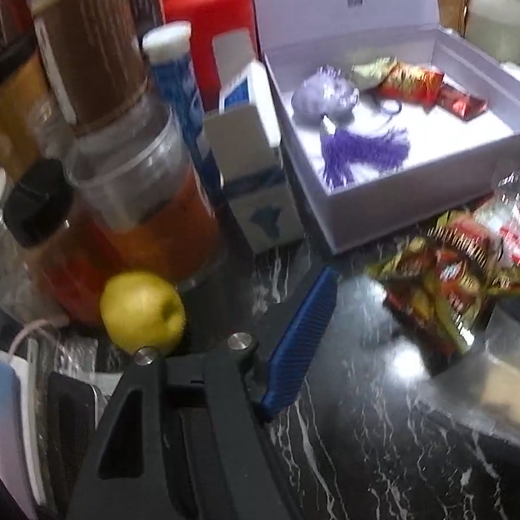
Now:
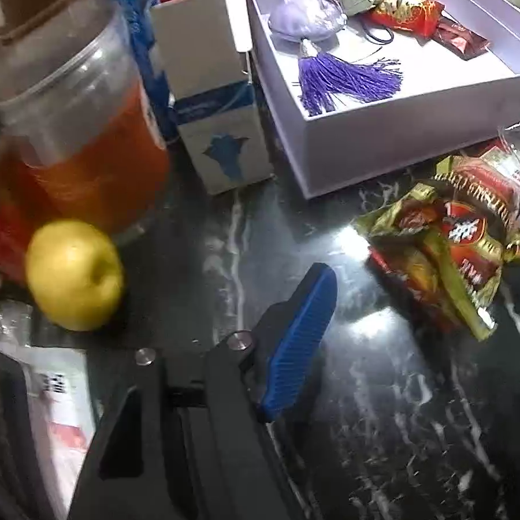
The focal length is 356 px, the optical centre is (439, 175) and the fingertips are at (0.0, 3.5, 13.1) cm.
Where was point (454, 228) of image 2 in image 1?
[443, 271]
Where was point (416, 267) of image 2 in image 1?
[419, 303]
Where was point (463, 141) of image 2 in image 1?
[465, 196]
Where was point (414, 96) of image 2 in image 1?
[419, 164]
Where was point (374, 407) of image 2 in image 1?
[390, 414]
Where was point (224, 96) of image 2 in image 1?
[262, 177]
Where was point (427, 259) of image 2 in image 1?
[426, 295]
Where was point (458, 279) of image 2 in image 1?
[447, 308]
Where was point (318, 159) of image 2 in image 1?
[341, 223]
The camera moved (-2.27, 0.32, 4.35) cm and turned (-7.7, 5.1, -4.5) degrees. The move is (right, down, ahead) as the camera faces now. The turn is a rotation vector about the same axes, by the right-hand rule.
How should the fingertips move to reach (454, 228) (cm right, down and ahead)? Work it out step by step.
Match in image 1: (443, 271)
Lens distortion: small
Corrected for the turn = (443, 271) rotated by (7.7, -5.1, 4.5) degrees = (406, 220)
Disparity in x = 406 - 454 = -48 px
Pixels from centre = 406 - 439 = -33 px
Depth = (focal length * move right - pixels from centre * move ahead) / disparity = (356 * (-2.27) - (-33) * 4.35) / (-48) = (-808.12 - (-143.55)) / (-48) = -664.57 / (-48) = 13.8 cm
Right of the camera = (x - centre x) * depth / focal length = (454 - 439) * 13.8 / 356 = 0.6 cm
Down from the camera = (y - centre y) * depth / focal length = (228 - 175) * 13.8 / 356 = 2.1 cm
Offset = (right, down, depth) - fingertips = (0.6, 2.1, 13.8) - (0.0, 3.5, 13.1) = (0.6, -1.4, 0.7) cm
Between the fingers? maybe
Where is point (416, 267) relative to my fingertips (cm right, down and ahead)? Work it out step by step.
Match in image 1: (419, 303)
Lens distortion: small
Corrected for the turn = (419, 303) rotated by (7.7, -5.1, 4.5) degrees = (380, 249)
Disparity in x = 380 - 416 = -36 px
Pixels from centre = 380 - 439 = -59 px
Depth = (focal length * move right - pixels from centre * move ahead) / disparity = (356 * (-2.27) - (-59) * 4.35) / (-36) = (-808.12 - (-256.65)) / (-36) = -551.47 / (-36) = 15.3 cm
Right of the camera = (x - centre x) * depth / focal length = (416 - 439) * 15.3 / 356 = -1.0 cm
Down from the camera = (y - centre y) * depth / focal length = (267 - 175) * 15.3 / 356 = 4.0 cm
Offset = (right, down, depth) - fingertips = (-1.0, 4.0, 15.3) - (0.0, 3.5, 13.1) = (-1.0, 0.5, 2.2) cm
Between the fingers? no
